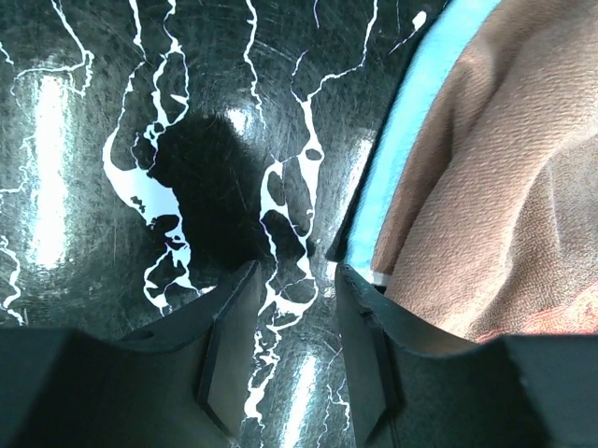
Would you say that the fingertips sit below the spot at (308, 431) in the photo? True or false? False
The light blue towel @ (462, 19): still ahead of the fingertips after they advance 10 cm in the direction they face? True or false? False
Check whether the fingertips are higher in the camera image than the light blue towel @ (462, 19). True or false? False
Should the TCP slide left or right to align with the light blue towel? Right
